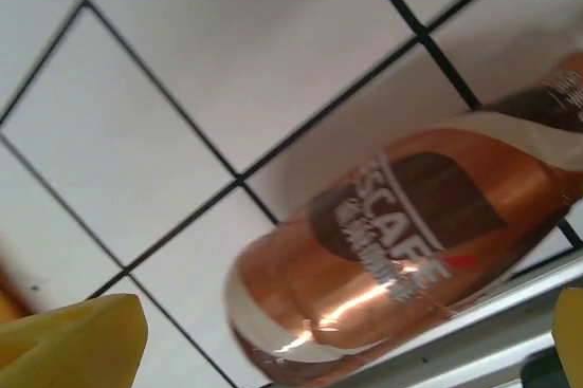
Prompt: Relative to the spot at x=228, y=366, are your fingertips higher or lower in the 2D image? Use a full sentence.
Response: The fingertips are higher in the 2D image.

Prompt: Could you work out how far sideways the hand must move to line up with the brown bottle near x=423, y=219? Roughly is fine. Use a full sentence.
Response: The arm's lateral step to align the jaws with the brown bottle near x=423, y=219 is 2 cm right.

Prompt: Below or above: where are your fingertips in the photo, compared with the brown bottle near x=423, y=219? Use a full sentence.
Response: The fingertips appear below the brown bottle near x=423, y=219 in the photo.

